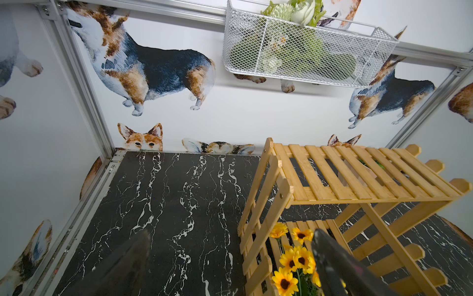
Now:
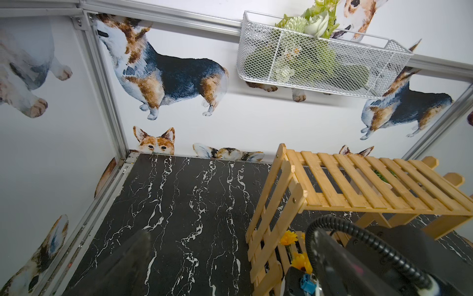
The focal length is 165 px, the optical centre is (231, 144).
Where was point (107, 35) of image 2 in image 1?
[80, 26]
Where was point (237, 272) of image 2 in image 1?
[229, 266]
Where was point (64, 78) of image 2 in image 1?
[33, 74]
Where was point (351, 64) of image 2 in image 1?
[339, 53]
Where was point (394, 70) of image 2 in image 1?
[381, 58]
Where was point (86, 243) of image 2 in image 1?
[72, 248]
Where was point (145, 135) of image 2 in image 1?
[131, 132]
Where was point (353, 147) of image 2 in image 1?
[341, 136]
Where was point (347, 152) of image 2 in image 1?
[336, 141]
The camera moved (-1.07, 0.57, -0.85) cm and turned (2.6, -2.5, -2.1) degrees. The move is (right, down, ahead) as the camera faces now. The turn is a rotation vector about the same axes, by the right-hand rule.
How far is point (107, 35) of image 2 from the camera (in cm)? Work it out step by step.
Same point in image 1: (80, 26)
Lens distortion: small, but non-square pixels can throw off triangulation
Depth by eye ≈ 43.1 cm
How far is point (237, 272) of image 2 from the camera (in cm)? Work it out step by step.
Same point in image 1: (229, 266)
Lens distortion: small, but non-square pixels can throw off triangulation
Depth by eye ≈ 37.7 cm
